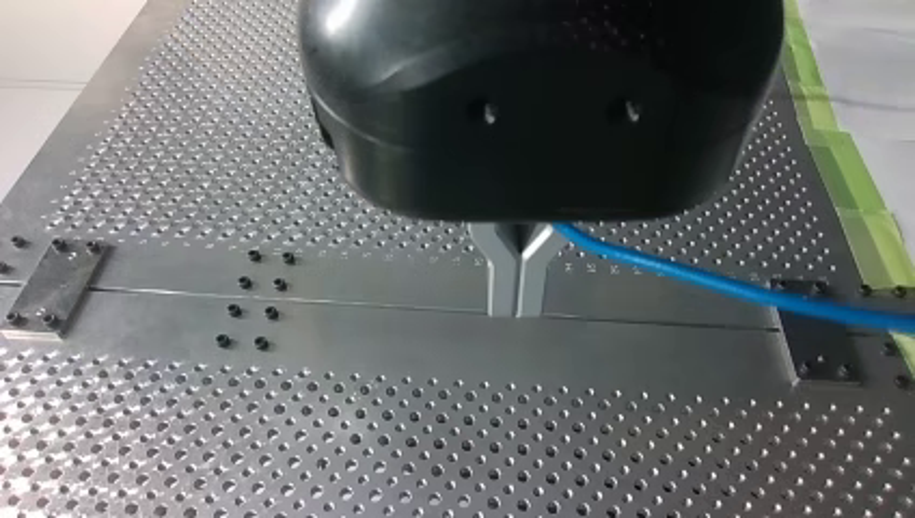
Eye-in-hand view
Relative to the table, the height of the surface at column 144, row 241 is 0.000 meters.
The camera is 0.438 meters above the table.
